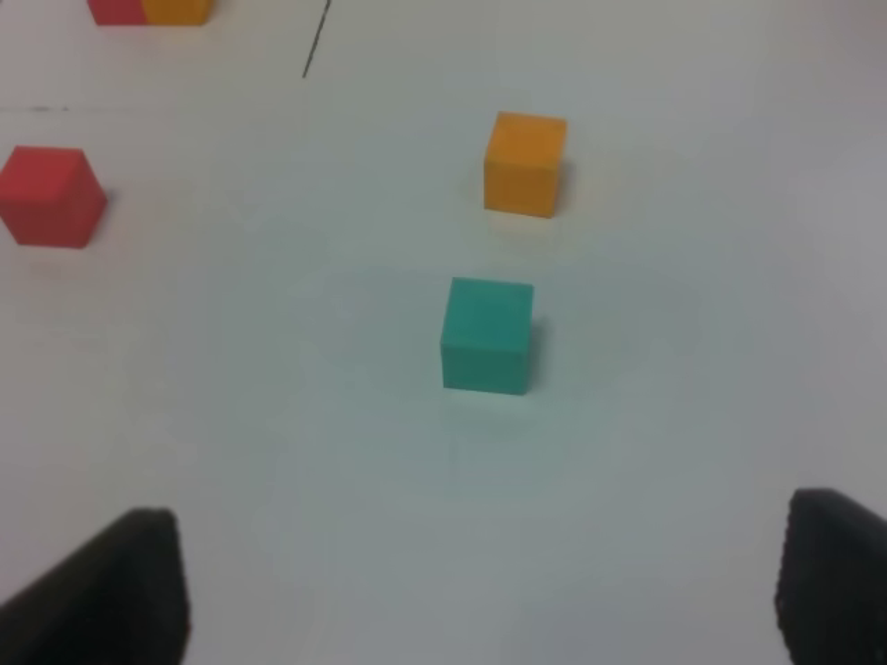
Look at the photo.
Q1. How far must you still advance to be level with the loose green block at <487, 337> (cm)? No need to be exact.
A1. 26 cm

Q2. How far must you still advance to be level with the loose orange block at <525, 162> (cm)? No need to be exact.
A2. 36 cm

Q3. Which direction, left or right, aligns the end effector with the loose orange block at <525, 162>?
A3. Right

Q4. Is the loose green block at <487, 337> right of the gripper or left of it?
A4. Right

